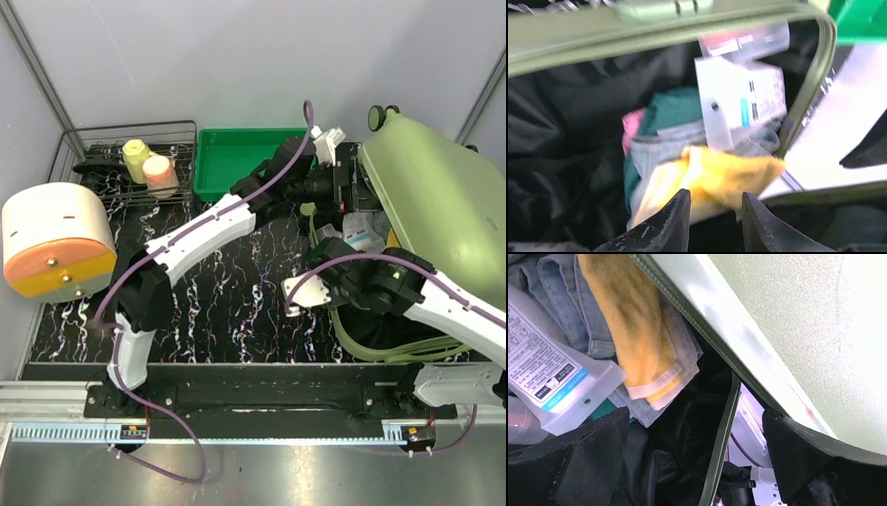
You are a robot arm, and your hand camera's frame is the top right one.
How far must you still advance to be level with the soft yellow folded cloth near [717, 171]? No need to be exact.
Around 13 centimeters forward.
